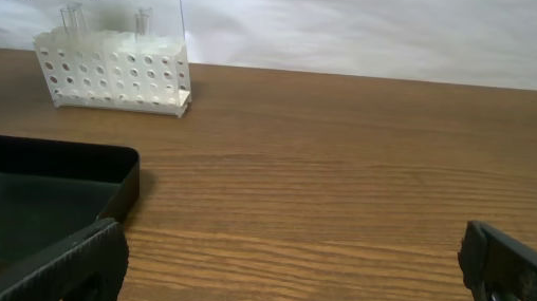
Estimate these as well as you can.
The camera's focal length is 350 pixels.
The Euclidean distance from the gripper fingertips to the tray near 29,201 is 33.6 centimetres.
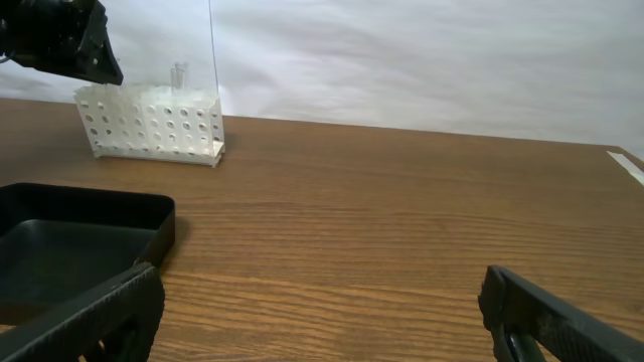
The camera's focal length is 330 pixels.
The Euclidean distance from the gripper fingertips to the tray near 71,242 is 34.1 centimetres.
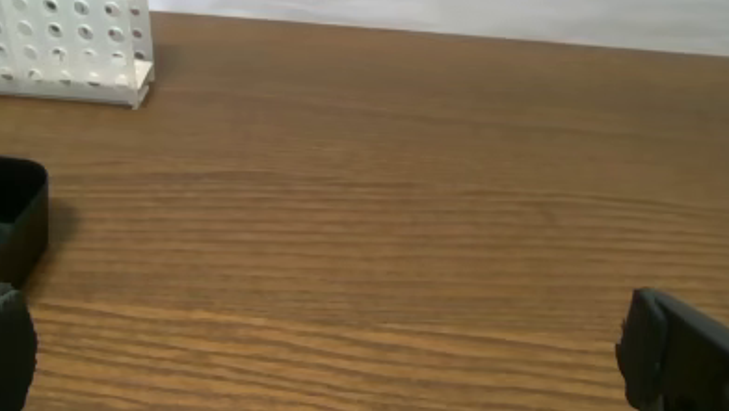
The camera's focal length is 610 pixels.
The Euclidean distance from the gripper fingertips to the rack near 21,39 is 42.6 centimetres.
